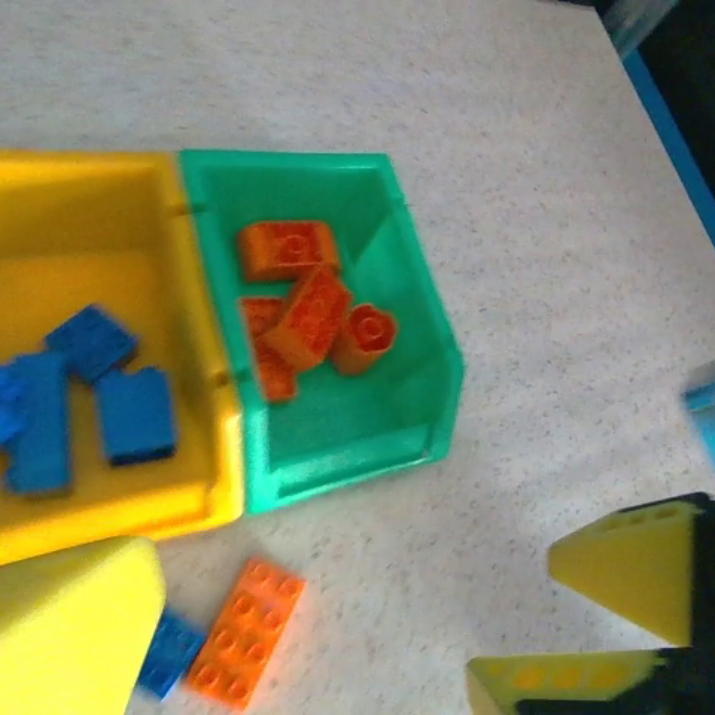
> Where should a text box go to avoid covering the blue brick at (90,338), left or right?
Right.
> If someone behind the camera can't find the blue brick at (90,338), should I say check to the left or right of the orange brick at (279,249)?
Left.
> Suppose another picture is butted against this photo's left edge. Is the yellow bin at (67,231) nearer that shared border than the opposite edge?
Yes.
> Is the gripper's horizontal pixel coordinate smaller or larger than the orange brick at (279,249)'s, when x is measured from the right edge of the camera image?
Smaller.
